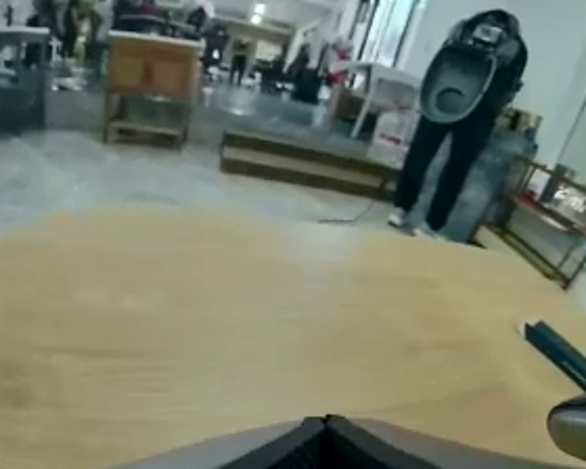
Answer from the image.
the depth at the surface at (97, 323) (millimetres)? 237mm
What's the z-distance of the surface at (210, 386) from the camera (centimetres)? 21.4cm
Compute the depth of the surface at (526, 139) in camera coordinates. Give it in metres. 1.747m
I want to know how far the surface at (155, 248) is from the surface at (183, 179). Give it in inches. 62.6in
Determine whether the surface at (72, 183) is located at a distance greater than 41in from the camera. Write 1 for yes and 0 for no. 1
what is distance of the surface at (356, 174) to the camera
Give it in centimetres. 247.5cm
